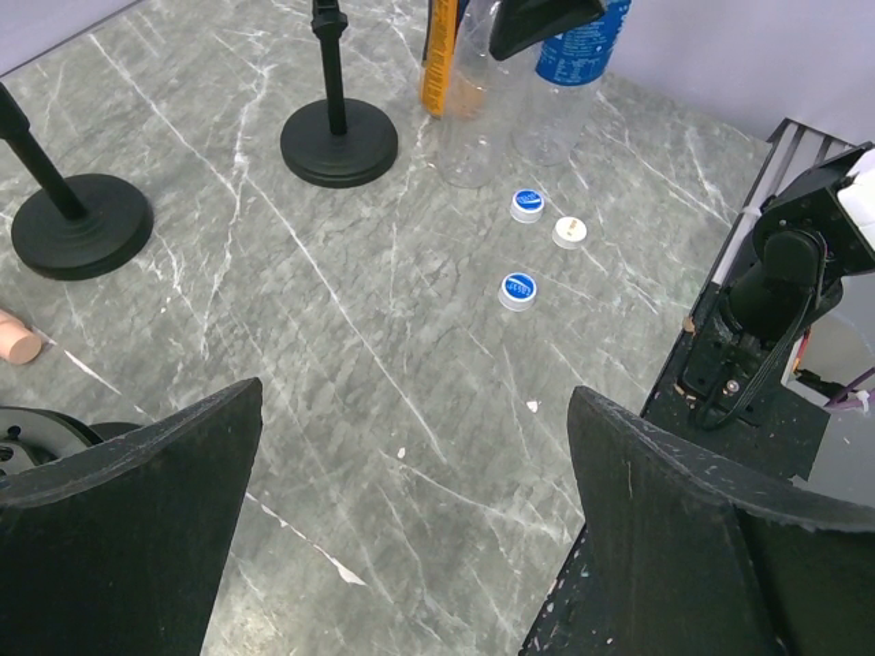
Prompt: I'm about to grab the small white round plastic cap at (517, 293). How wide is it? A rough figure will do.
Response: 3cm

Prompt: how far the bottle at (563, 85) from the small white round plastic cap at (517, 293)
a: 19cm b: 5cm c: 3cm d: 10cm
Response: a

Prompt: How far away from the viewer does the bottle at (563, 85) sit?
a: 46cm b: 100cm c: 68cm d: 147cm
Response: a

